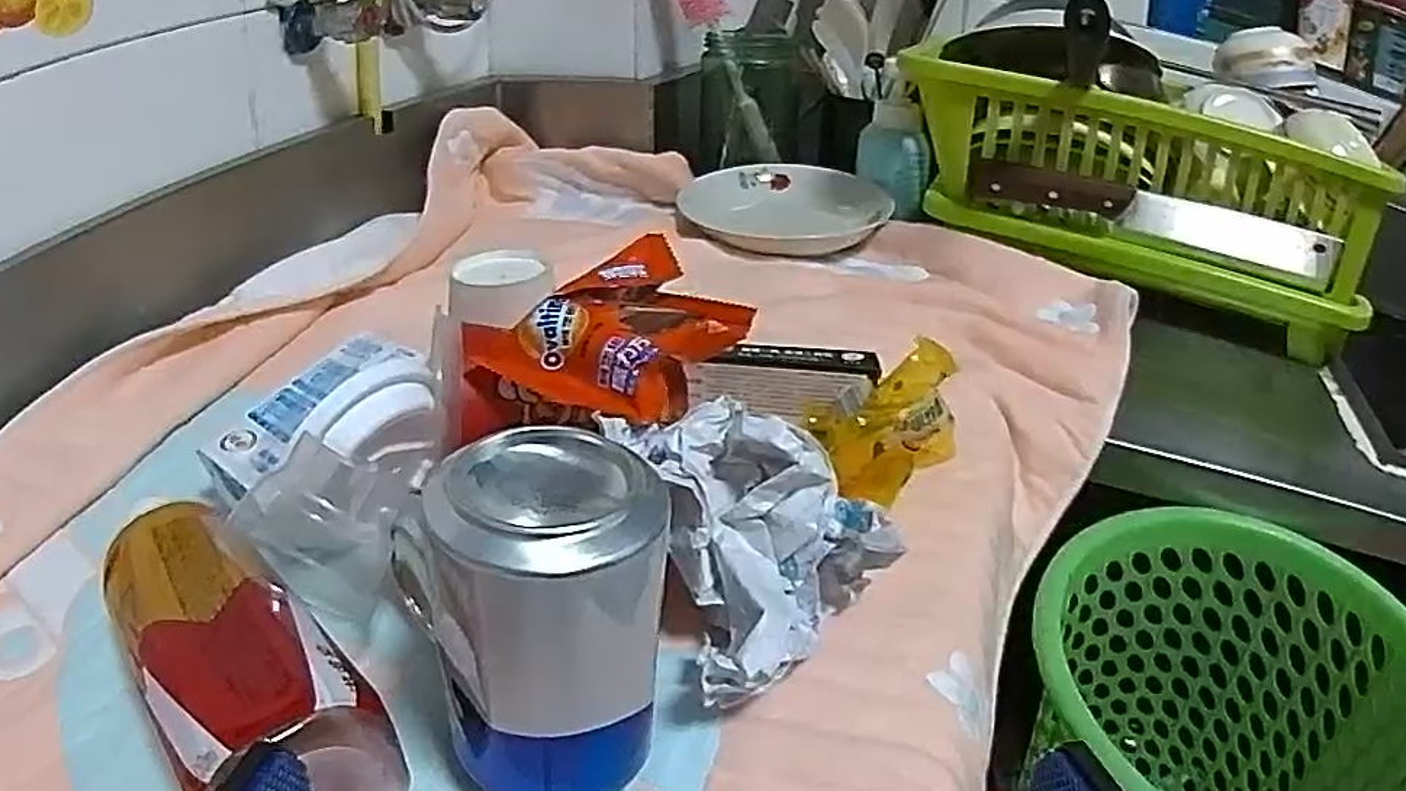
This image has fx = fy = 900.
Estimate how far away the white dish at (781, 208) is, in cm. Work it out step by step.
Real size ~ 18.2 cm
Opposite edges: (677, 202), (889, 217)
Size in pixels = sqrt((889 - 677)**2 + (217 - 202)**2) = 213 px
Distance = focal length * real size / size in pixels = 900 * 18.2 / 213 = 76.9 cm
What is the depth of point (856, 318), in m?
0.585
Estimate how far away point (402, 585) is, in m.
0.329
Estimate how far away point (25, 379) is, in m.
0.426
